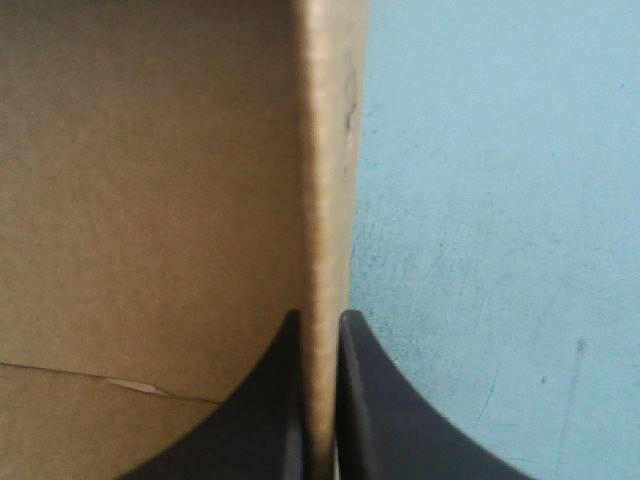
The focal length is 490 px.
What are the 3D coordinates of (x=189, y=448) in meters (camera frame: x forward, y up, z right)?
(0.066, -0.031, -0.017)

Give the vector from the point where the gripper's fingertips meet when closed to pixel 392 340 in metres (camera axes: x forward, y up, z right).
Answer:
(0.233, -0.057, 0.052)

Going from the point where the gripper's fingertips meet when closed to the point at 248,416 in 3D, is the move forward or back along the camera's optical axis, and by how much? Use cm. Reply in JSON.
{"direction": "back", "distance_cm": 4.8}

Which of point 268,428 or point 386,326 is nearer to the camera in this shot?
point 268,428

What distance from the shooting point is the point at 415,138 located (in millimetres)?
396

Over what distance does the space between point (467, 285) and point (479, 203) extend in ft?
0.213

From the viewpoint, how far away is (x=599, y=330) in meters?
0.359

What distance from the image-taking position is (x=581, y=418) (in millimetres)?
344

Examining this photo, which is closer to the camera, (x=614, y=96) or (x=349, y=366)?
(x=349, y=366)

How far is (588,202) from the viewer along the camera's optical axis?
15.11 inches

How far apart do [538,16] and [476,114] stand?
10.8 cm

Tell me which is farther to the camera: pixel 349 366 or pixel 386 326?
pixel 386 326

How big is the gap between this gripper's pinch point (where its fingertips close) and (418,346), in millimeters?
250

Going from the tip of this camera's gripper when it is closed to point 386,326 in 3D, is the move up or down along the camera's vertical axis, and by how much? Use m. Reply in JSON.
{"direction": "down", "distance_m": 0.047}

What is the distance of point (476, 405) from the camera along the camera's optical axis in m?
0.345

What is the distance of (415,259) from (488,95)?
0.151m

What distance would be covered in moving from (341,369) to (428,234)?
29.3 centimetres

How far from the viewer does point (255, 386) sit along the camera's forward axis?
84 millimetres

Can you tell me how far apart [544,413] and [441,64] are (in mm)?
276

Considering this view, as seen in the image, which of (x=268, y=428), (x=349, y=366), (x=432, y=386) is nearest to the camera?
(x=268, y=428)

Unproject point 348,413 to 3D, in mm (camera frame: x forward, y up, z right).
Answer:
(83, -33, 5)

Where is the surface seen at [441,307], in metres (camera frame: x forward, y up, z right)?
(0.362, -0.066, 0.090)

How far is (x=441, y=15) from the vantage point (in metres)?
0.422

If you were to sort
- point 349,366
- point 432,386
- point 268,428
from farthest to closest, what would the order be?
point 432,386
point 349,366
point 268,428

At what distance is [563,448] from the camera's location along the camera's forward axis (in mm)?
339

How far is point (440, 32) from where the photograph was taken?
16.44 inches

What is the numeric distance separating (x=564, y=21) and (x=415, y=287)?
26.4cm
